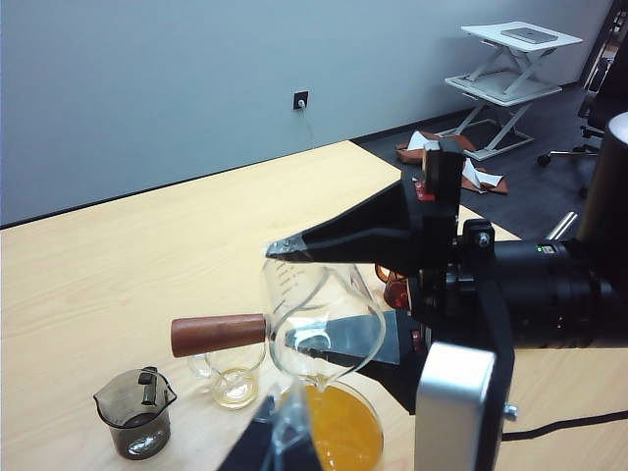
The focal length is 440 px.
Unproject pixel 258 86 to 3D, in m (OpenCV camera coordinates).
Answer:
(-0.312, -0.732, 2.181)

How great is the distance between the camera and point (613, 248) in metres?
0.209

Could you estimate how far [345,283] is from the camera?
0.213 metres

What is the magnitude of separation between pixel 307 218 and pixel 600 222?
0.569 m

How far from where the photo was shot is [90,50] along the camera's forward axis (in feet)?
5.278

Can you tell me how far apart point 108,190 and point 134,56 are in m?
0.590

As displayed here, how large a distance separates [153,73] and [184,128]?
0.953ft

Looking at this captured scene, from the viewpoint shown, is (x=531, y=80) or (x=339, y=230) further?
(x=531, y=80)

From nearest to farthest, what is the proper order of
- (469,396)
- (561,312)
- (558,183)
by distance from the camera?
(469,396), (561,312), (558,183)

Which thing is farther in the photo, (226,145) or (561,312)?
(226,145)

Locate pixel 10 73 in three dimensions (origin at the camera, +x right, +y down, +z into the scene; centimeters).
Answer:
(-104.2, -54.6, 148.5)

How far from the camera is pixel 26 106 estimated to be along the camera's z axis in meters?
1.577

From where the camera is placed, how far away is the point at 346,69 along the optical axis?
2494 millimetres

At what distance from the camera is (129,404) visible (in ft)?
1.392

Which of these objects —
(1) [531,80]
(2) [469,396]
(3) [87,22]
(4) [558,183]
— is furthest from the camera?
(1) [531,80]

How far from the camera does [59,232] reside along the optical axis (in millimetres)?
654

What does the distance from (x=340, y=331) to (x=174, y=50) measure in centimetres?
187.8

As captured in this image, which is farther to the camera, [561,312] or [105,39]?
[105,39]

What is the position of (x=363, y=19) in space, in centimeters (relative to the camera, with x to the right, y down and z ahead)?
(21.7, -115.1, 236.7)

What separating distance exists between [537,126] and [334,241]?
12.621 feet

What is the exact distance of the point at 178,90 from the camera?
6.282 feet

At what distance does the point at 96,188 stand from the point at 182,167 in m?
0.390

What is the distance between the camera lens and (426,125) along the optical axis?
3238 millimetres
